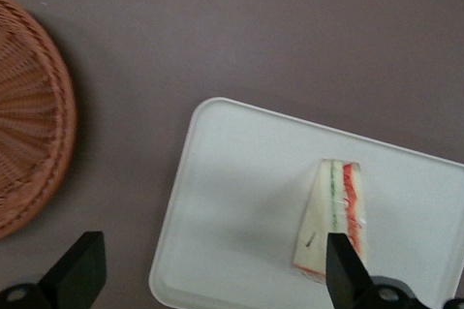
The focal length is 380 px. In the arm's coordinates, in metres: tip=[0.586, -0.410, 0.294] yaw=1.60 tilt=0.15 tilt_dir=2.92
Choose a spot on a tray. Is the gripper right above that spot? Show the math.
Tray: at (221, 266)
Spot straight below the gripper: (226, 156)
Gap right in the picture ≈ -0.009 m
Gap up in the picture ≈ -0.138 m
Picture right, in the arm's axes = (cos(yaw), sin(yaw)) = (cos(1.60), sin(1.60)) = (-0.029, 1.000)
Picture up, in the arm's axes = (-sin(yaw), cos(yaw)) = (-1.000, -0.029)
Move = gap right · picture right + gap up · picture up = -0.009 · (-0.029, 1.000) + (-0.138) · (-1.000, -0.029) = (0.138, -0.005) m
Goal = tip + move = (0.586, -0.410) + (0.138, -0.005) = (0.724, -0.415) m
Distance to move = √(0.138² + (-0.005)²) = 0.138 m
Lined up (within 0.02 m)? 0.138 ≥ 0.02, so no
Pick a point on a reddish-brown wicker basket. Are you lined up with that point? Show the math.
Reddish-brown wicker basket: at (4, 98)
Spot straight below the gripper: (226, 156)
Gap right in the picture ≈ -0.257 m
Gap up in the picture ≈ 0.074 m
Picture right, in the arm's axes = (cos(yaw), sin(yaw)) = (cos(1.60), sin(1.60)) = (-0.029, 1.000)
Picture up, in the arm's axes = (-sin(yaw), cos(yaw)) = (-1.000, -0.029)
Move = gap right · picture right + gap up · picture up = -0.257 · (-0.029, 1.000) + 0.074 · (-1.000, -0.029) = (-0.067, -0.259) m
Goal = tip + move = (0.586, -0.410) + (-0.067, -0.259) = (0.519, -0.669) m
Distance to move = √((-0.067)² + (-0.259)²) = 0.268 m
Lined up (within 0.02 m)? 0.268 ≥ 0.02, so no
